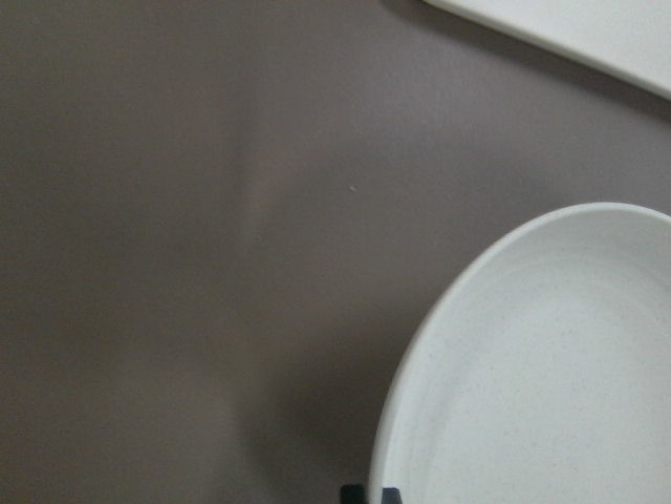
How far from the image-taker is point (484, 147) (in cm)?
22.2

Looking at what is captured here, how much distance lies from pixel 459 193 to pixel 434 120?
0.112 ft

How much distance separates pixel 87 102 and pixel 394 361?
15.4cm

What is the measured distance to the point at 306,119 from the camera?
0.653 feet

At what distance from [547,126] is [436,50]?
0.214ft

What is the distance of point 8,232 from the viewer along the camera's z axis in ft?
0.546

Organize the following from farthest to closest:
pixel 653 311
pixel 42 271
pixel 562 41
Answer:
pixel 562 41, pixel 653 311, pixel 42 271

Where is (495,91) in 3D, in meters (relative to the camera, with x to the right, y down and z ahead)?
(0.074, -0.075, 0.225)

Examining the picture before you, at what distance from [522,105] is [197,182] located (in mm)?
153

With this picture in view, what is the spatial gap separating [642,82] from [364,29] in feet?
0.496

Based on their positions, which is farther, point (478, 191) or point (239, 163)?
point (478, 191)

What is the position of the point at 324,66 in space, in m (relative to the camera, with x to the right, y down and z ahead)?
(-0.005, -0.078, 0.202)

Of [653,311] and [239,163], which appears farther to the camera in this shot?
[653,311]

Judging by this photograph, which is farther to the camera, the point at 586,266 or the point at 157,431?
the point at 586,266

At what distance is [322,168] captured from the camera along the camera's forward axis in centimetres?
20.0

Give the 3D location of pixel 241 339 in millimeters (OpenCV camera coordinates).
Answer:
(-36, 32, 187)

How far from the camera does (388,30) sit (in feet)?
0.694

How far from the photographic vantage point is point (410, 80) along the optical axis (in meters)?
0.213

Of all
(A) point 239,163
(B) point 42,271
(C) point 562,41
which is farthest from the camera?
(C) point 562,41

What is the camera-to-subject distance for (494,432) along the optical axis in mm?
186

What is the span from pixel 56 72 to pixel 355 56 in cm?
11.5

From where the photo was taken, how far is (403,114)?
0.694 ft

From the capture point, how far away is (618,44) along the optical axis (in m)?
0.245
